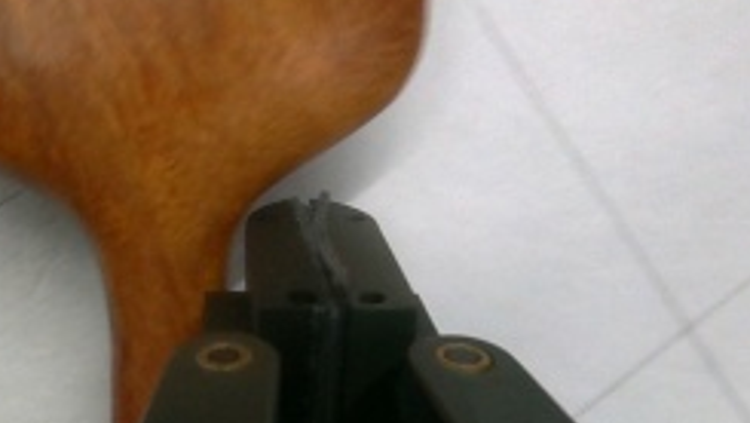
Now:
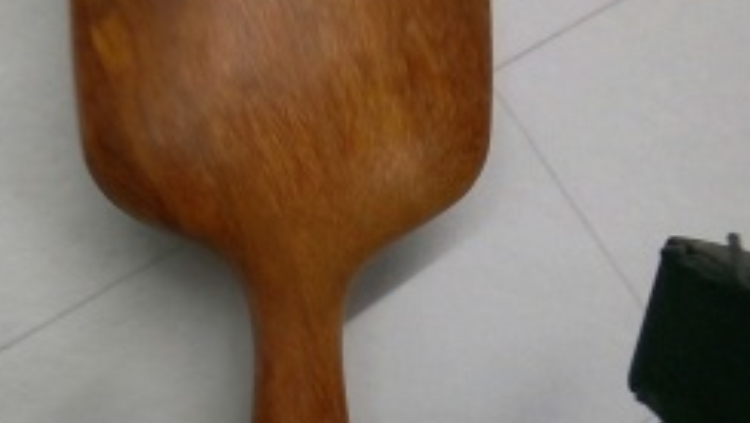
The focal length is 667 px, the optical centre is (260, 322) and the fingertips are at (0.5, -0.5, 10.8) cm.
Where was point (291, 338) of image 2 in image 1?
[152, 308]
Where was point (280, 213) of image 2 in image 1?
[122, 133]
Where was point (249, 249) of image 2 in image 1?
[84, 187]
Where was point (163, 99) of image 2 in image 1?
out of view
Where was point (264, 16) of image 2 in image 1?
out of view
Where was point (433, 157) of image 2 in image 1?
[343, 47]
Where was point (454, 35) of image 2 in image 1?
out of view
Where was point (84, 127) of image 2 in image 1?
out of view
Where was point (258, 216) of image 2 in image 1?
[91, 138]
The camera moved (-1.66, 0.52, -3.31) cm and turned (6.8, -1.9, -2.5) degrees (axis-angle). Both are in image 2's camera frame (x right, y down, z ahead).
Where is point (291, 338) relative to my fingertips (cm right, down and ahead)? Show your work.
Match in image 1: (152, 308)
Lens distortion: small
Without the rotation = (152, 308) rotated by (-6.8, 1.9, 2.5) degrees = (173, 383)
Parallax in x = 173 − 291 = -118 px
Pixels from centre = 173 − 260 = -87 px
Depth = (focal length × move right − pixels from centre × move ahead) / parallax = (667 × (-1.66) − (-87) × (-3.31)) / (-118) = (-1107.22 − 287.97) / (-118) = -1395.19 / (-118) = 11.8 cm
Right of the camera = (x − centre x) × depth / focal length = (291 − 260) × 11.8 / 667 = 0.5 cm
Down from the camera = (y − centre y) × depth / focal length = (338 − 322) × 11.8 / 667 = 0.3 cm
Offset = (right, down, depth) − fingertips = (0.5, 0.3, 11.8) − (0.5, -0.5, 10.8) = (0.0, 0.8, 1.0) cm
Between the fingers? maybe
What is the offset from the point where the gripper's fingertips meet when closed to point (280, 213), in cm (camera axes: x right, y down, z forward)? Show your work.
Match in image 1: (122, 133)
Lens distortion: small
Without the rotation = (122, 133) rotated by (-6.8, 1.9, 2.5) degrees = (155, 212)
Parallax in x = 155 − 280 = -125 px
Pixels from centre = 155 − 260 = -105 px
Depth = (focal length × move right − pixels from centre × move ahead) / parallax = (667 × (-1.66) − (-105) × (-3.31)) / (-125) = (-1107.22 − 347.55) / (-125) = -1454.77 / (-125) = 11.6 cm
Right of the camera = (x − centre x) × depth / focal length = (280 − 260) × 11.6 / 667 = 0.3 cm
Down from the camera = (y − centre y) × depth / focal length = (213 − 322) × 11.6 / 667 = -1.9 cm
Offset = (right, down, depth) − fingertips = (0.3, -1.9, 11.6) − (0.5, -0.5, 10.8) = (-0.2, -1.4, 0.8) cm
Between the fingers? maybe
